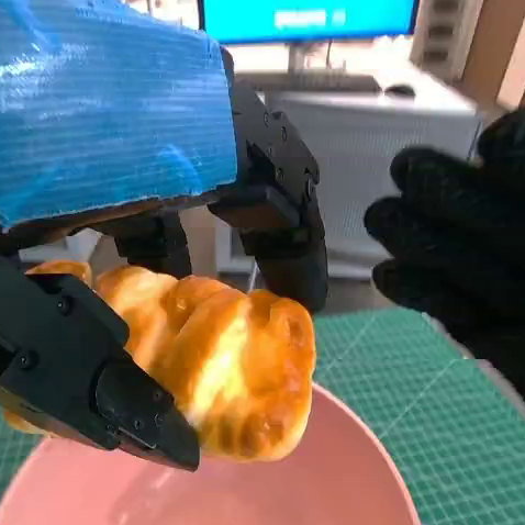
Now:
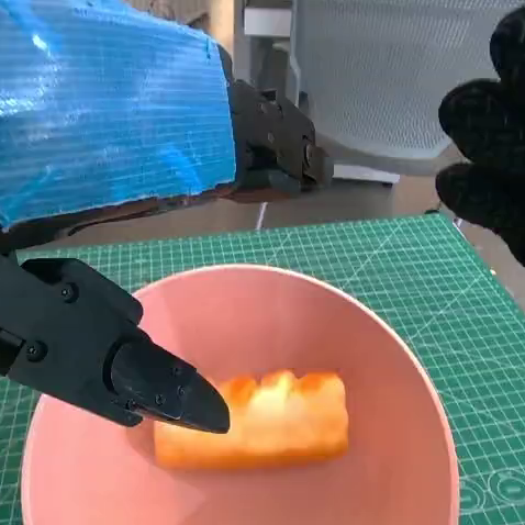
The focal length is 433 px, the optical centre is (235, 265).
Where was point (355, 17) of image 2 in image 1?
[319, 135]
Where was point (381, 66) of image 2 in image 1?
[346, 175]
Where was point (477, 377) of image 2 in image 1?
[463, 460]
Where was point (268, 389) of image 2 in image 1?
moved
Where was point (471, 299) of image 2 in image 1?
[448, 381]
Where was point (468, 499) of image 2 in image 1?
out of view
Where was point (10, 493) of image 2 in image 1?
out of view
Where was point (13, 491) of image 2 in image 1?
out of view
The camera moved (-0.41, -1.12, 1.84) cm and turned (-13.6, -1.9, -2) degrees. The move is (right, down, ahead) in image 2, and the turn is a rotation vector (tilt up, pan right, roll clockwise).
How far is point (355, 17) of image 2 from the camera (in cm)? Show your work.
Same point in image 1: (319, 135)
Lens distortion: small
Corrected for the turn = (319, 135) rotated by (13.6, 1.9, 2) degrees = (351, 14)
Parallax in x = 351 − 355 = -4 px, too small to triangulate
Depth ≈ 78.4 cm
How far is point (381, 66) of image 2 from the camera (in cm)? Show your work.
Same point in image 1: (346, 175)
Lens distortion: small
Corrected for the turn = (346, 175) rotated by (13.6, 1.9, 2) degrees = (377, 63)
Parallax in x = 377 − 381 = -4 px, too small to triangulate
Depth ≈ 84.3 cm
